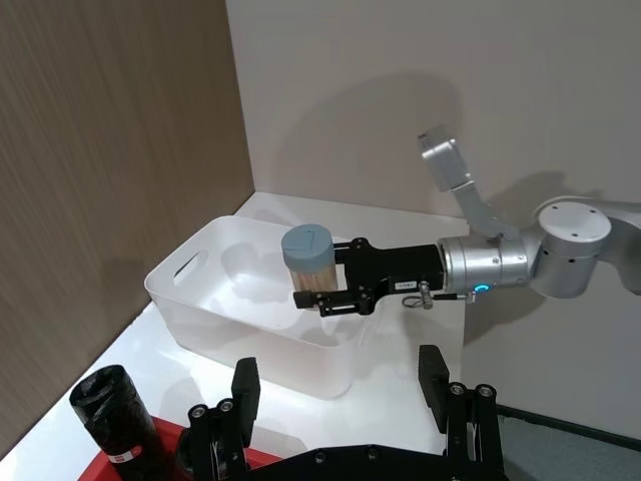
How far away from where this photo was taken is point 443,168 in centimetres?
31.1

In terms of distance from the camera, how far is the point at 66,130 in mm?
469

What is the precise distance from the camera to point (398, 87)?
2.315 ft

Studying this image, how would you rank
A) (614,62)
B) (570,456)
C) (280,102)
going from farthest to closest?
(570,456)
(280,102)
(614,62)

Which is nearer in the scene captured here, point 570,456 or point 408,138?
point 408,138

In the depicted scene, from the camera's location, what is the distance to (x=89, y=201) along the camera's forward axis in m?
0.516

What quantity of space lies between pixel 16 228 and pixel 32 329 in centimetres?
12.6

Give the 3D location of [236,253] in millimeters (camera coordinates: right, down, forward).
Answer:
(-146, 30, 674)

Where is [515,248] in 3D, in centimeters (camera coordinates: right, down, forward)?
(18.2, 1.2, 37.1)

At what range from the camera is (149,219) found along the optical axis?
62.7cm

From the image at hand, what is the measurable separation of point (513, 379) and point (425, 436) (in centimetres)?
68.4

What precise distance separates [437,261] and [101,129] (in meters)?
0.453

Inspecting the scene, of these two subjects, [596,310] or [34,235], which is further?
[596,310]

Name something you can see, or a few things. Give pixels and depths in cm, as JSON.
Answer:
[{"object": "white box", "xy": [251, 336], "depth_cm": 46.3}]

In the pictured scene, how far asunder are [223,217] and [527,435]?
1046mm

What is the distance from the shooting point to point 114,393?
339mm

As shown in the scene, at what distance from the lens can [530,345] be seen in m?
0.929

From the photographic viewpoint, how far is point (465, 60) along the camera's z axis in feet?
2.120
